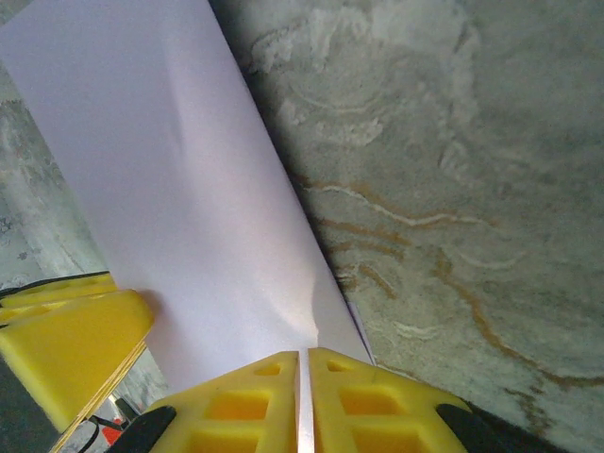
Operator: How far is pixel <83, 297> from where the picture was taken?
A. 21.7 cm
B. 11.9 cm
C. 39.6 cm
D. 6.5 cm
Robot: B
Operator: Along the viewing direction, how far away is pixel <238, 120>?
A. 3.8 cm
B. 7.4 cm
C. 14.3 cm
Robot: B
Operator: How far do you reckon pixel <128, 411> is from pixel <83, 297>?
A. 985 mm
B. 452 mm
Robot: B
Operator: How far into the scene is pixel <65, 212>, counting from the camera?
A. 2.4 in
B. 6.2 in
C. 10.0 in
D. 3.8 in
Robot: C
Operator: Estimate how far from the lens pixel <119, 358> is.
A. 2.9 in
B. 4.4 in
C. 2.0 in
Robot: B
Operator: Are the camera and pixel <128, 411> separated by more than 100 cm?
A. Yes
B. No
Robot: B
